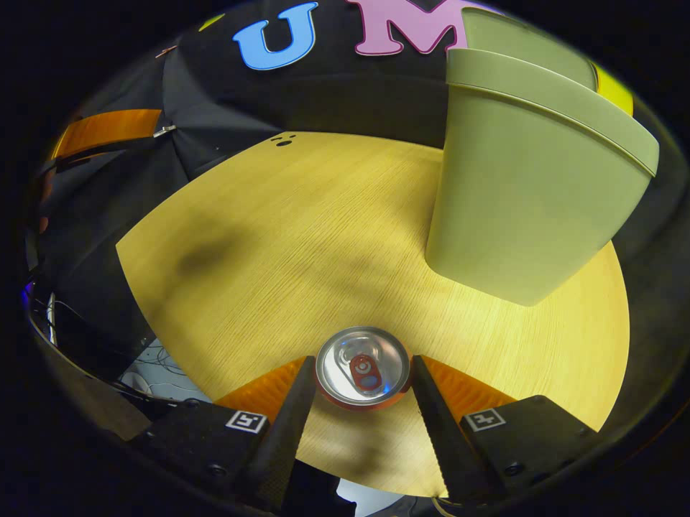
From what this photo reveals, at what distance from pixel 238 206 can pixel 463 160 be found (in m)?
0.414

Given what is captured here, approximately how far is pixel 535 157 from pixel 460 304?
19.5 cm

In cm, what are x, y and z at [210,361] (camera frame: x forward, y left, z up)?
(21.5, 16.4, -13.6)

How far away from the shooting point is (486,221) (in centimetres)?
17.8

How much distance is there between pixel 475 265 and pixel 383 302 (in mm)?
114

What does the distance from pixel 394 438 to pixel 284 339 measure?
16.4 cm

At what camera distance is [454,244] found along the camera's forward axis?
0.732 feet

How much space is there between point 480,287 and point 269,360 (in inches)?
10.18

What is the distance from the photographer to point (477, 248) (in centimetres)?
20.6

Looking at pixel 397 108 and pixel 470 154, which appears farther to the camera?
pixel 397 108

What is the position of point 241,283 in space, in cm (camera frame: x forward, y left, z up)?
(29.0, 14.1, -3.7)

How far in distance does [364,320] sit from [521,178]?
0.703ft

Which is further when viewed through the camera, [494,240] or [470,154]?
[494,240]

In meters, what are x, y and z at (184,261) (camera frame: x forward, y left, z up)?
(0.335, 0.284, -0.002)

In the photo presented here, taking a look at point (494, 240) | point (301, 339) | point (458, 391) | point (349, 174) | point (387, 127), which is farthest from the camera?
point (387, 127)

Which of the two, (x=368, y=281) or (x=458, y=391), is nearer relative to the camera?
(x=458, y=391)

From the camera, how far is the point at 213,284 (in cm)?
29.3

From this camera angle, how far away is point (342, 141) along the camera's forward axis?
0.610 m

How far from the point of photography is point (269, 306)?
26.2cm

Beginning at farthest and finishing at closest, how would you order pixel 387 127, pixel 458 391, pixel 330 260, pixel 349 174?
pixel 387 127 → pixel 349 174 → pixel 330 260 → pixel 458 391

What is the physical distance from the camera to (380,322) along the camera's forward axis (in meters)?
0.235

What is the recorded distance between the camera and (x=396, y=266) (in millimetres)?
284

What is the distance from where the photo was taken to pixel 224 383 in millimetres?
196
